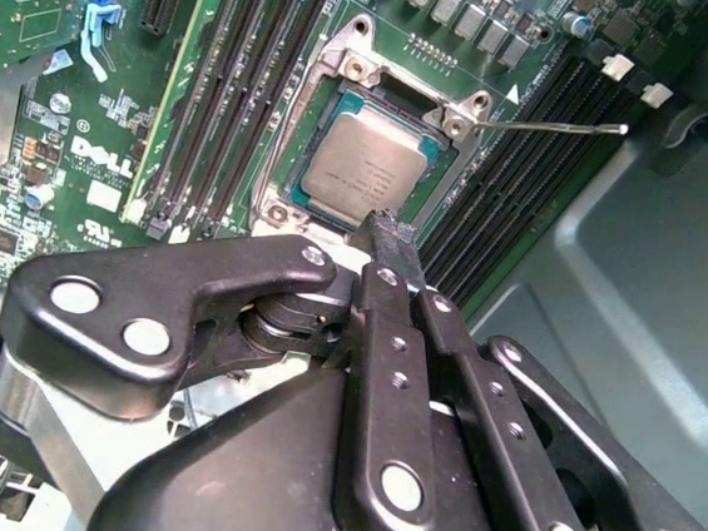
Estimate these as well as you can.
[request] Which is at less depth: pixel (x=140, y=527) or pixel (x=361, y=184)? Reply in plain English.
[reply] Pixel (x=140, y=527) is closest.
[request] What's the distance to pixel (x=296, y=346) from the camera position? Reply in plain English.
[reply] Depth: 4.4 inches.
[request] what is distance of pixel (x=267, y=98) to the camera
Reply in plain English.
[reply] 7.7 inches.
[request] Need depth of pixel (x=144, y=137) from the camera. Reply in plain English.
[reply] 8.1 inches from the camera.
